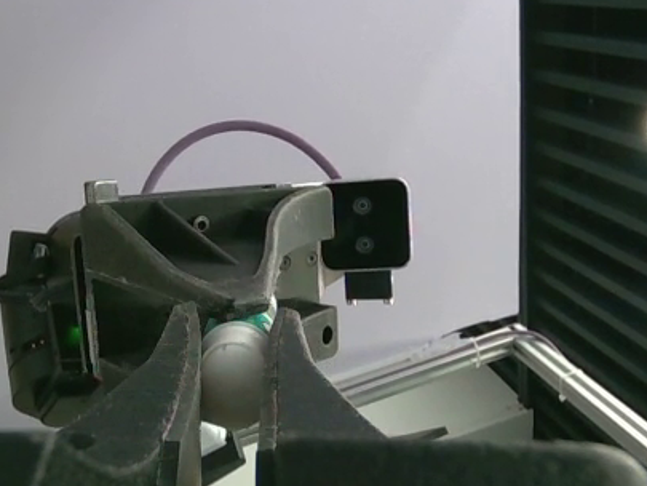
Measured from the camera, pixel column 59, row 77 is 66.9 centimetres away.
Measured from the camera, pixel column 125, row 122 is 70.9 centimetres away.
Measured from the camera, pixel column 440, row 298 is 94.4 centimetres away.
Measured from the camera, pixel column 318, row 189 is 25.6 centimetres away.
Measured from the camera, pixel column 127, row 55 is 68.2 centimetres away.
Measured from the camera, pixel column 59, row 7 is 64.4 centimetres away.
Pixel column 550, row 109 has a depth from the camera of 311.3 centimetres.
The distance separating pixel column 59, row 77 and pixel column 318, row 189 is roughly 52.9 centimetres.
